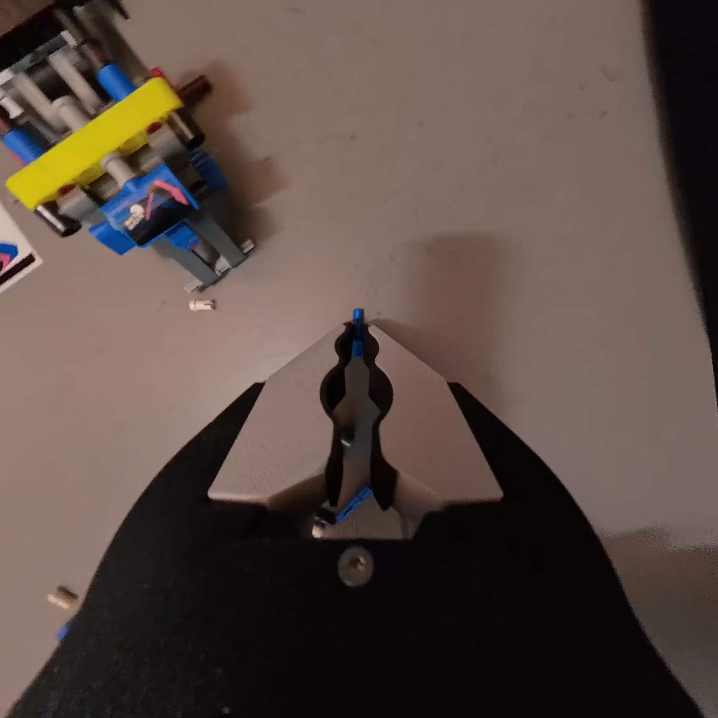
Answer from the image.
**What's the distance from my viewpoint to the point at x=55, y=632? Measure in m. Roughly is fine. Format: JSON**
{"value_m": 0.16}

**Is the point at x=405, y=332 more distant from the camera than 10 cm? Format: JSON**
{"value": true}

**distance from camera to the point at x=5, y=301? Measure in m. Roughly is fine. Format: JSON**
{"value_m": 0.15}

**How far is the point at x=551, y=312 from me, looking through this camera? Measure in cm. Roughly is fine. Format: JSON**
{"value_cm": 15}

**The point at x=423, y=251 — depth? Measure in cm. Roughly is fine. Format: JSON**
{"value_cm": 15}

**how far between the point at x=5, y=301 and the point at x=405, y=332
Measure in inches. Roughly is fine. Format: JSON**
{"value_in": 8}

